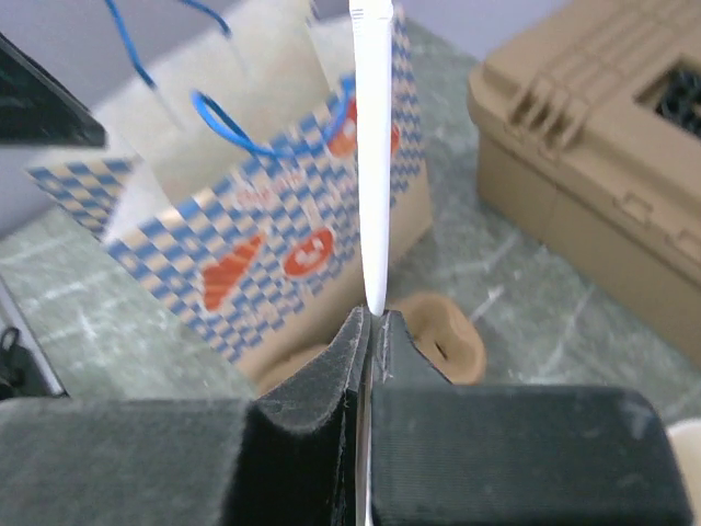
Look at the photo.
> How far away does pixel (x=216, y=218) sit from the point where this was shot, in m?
0.309 m
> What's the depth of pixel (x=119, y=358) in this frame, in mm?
562 mm
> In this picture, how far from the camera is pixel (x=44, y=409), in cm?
3.6 cm
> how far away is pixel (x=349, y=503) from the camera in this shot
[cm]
7.0 cm
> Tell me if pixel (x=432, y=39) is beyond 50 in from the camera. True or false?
false
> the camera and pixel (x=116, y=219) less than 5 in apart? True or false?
false
